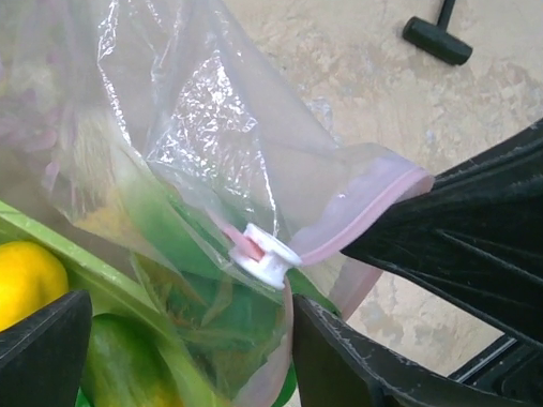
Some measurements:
Q1. the depth at the surface at column 298, row 49, in cm? Number only.
A1. 47.1

Q2. What's the depth to the surface at column 401, row 73, in cm? Number only.
A2. 50.8

Q3. How far away from the viewer does the surface at column 64, row 285 sit, in cm? Number only.
A3. 28.9

Q4. Give the depth of the surface at column 388, row 25 relative to the camera. In cm, please. Number only.
A4. 51.7

Q5. Estimate the camera's range to the surface at column 488, row 259. In cm, please. Number only.
A5. 16.3

Q6. Calculate the distance from the surface at column 388, row 25 to the surface at column 415, row 182. In cm, please. Number only.
A6. 40.1

Q7. Which has the larger depth value, the surface at column 415, row 182 or the surface at column 288, row 74?
A7. surface at column 288, row 74

Q8. how far apart the surface at column 64, row 285 and the surface at column 401, row 73
In cm, please. Number only.
A8. 39.6

